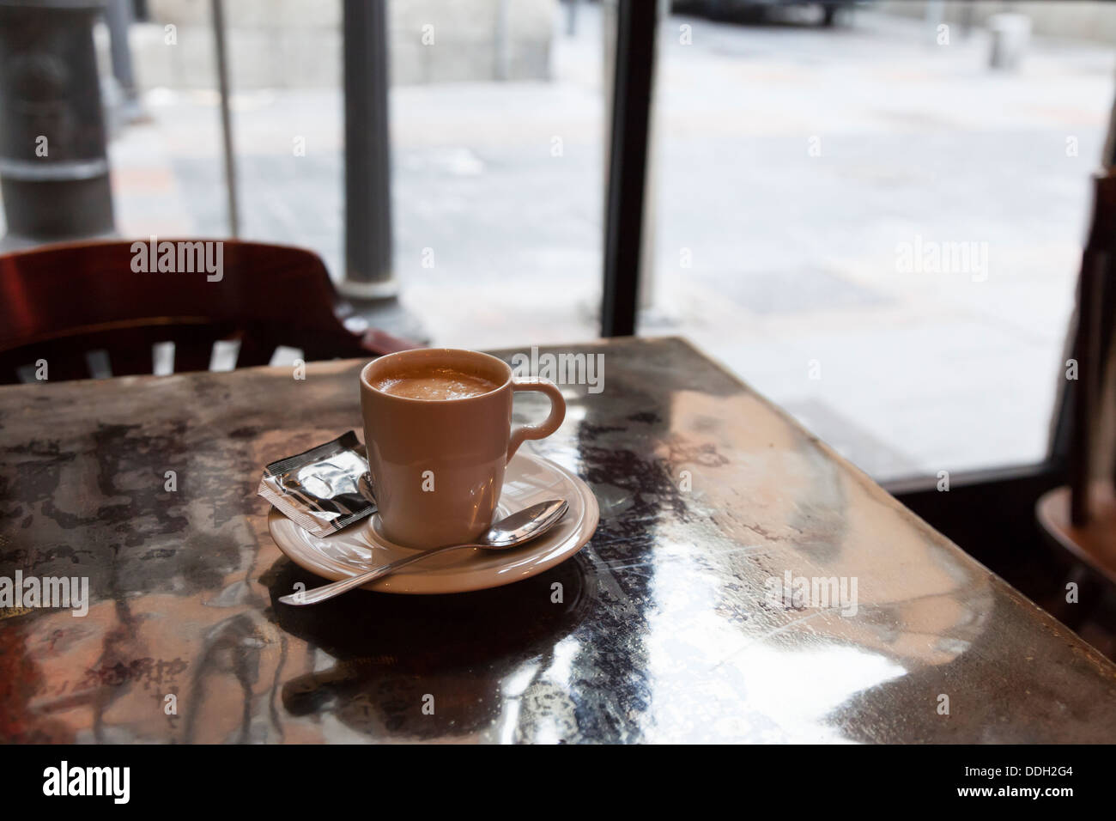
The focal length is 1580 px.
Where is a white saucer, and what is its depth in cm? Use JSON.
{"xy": [456, 563], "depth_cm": 66.5}
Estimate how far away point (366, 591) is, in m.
0.657
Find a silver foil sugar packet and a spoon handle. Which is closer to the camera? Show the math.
Silver foil sugar packet: at (322, 486), depth ~ 71.6 cm
Spoon handle: at (364, 578), depth ~ 64.2 cm
Comparison: 64.2 < 71.6
Closer: spoon handle
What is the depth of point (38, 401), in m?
0.838
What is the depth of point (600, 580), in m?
0.680
